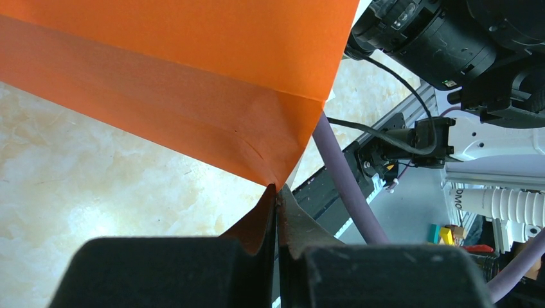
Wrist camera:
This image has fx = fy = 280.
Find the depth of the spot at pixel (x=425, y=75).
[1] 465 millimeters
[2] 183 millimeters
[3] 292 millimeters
[2]
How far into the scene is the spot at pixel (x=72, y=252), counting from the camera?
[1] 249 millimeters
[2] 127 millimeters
[1]
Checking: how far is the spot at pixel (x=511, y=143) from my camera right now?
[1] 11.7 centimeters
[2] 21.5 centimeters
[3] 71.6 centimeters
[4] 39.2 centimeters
[4]
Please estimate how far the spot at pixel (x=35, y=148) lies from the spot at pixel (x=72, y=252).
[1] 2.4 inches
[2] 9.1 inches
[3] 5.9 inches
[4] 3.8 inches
[4]
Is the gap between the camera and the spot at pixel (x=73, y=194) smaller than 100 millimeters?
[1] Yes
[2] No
[2]
